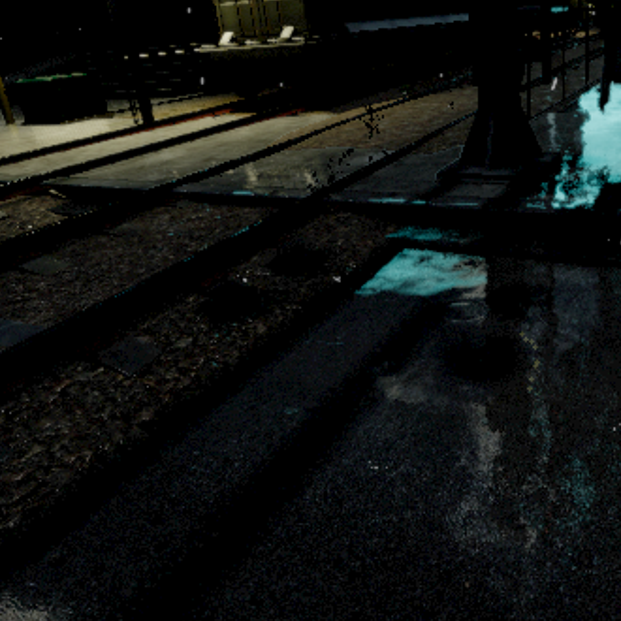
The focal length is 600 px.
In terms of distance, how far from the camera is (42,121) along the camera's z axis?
15321 millimetres

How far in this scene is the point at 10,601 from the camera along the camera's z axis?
8.48 ft

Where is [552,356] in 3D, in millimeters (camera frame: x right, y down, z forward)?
(1396, 264, 3337)

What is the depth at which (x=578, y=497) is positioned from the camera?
2409 millimetres

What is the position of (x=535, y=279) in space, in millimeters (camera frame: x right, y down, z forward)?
(1674, -232, 4266)

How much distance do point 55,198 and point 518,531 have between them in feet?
25.0

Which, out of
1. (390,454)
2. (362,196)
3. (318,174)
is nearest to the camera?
(390,454)

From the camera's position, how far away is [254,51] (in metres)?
13.1

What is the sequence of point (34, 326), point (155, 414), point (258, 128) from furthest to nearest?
point (258, 128), point (34, 326), point (155, 414)

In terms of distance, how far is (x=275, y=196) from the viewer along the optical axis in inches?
250

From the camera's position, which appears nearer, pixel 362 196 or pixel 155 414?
pixel 155 414

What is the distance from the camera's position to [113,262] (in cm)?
562

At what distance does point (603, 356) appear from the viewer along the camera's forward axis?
324cm

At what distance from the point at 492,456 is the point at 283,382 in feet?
4.35

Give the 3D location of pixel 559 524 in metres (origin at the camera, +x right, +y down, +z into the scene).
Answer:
(0.98, 0.82, 2.32)

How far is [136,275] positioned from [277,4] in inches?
379

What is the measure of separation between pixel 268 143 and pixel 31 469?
7113 mm

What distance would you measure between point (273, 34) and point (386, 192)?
344 inches

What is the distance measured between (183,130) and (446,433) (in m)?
10.3

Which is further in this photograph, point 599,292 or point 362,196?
point 362,196

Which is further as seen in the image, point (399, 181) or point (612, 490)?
point (399, 181)

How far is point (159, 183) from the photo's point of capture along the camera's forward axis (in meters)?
7.59

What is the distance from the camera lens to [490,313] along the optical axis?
392 cm
